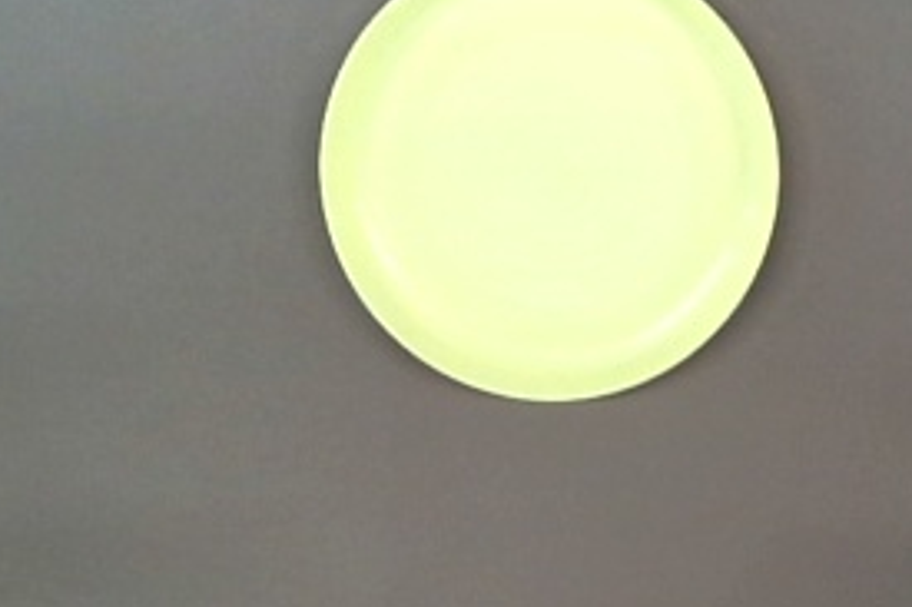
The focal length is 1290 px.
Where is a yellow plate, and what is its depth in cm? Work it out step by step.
Pixel: (552, 131)
Edge pixels: (385, 5), (713, 334)
Apparent span = sqrt((713 - 385)^2 + (334 - 5)^2) = 465 px
Actual span: about 18.5 cm
Distance = focal length * actual span / apparent span = 1290 * 18.5 / 465 = 51.3 cm
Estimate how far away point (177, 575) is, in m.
0.571
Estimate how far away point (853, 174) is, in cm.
52.7
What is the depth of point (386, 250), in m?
0.529
